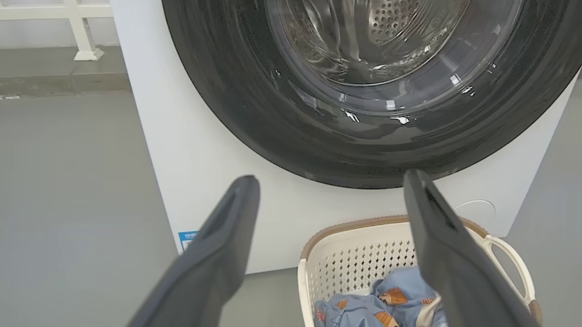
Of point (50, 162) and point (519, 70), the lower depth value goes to point (519, 70).
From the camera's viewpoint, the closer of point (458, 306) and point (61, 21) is point (458, 306).
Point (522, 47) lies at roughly 15.2 in from the camera.
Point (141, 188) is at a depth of 32.8 in.
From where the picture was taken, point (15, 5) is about 44.9 in away.
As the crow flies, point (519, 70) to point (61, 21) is 52.9 in.
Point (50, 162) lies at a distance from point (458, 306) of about 40.6 in.
